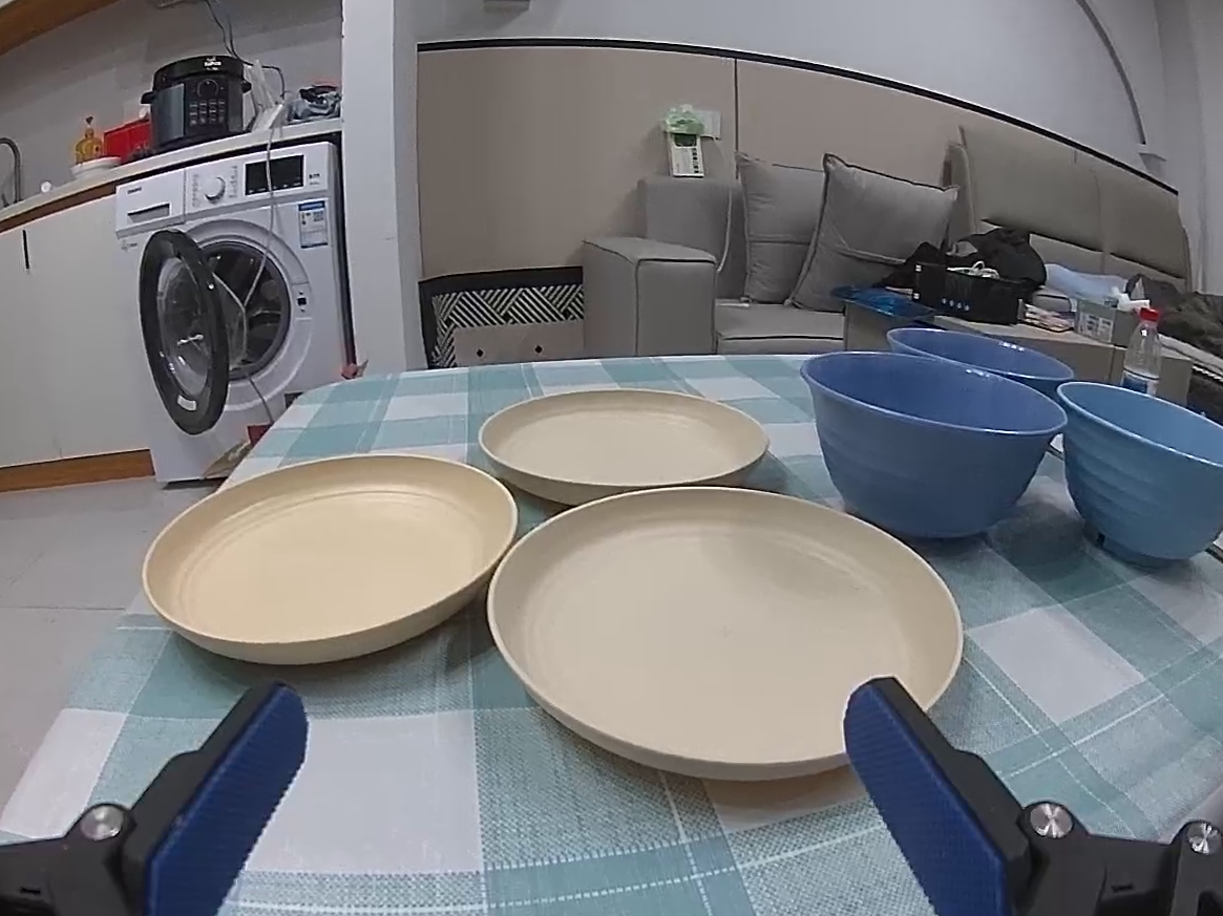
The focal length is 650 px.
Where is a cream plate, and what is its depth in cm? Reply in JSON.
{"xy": [584, 444], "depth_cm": 48.3}
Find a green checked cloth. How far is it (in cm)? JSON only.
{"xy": [473, 902], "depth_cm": 15.5}
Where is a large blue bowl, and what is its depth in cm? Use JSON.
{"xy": [928, 444], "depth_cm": 27.9}
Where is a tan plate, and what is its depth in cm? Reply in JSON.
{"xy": [707, 633], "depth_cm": 26.7}
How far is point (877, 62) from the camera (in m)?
1.798
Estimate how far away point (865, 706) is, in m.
0.104
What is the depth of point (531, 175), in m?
1.875
